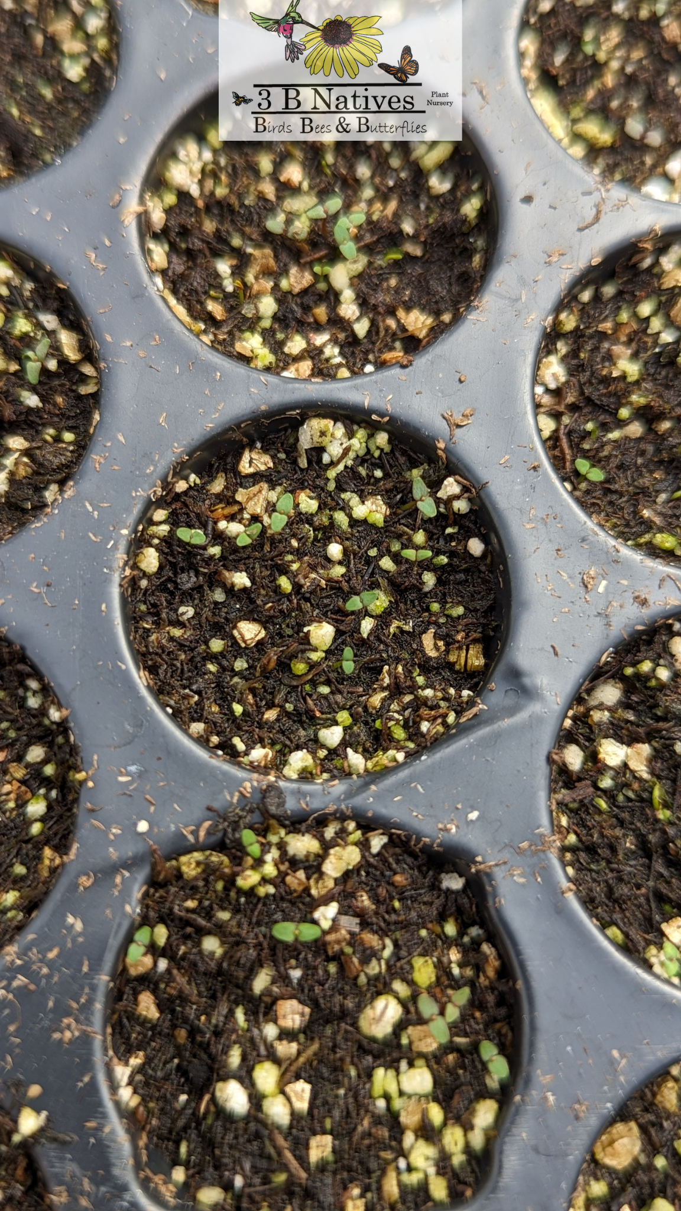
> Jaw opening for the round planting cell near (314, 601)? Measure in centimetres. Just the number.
4.6
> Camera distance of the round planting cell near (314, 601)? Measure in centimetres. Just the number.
9.8
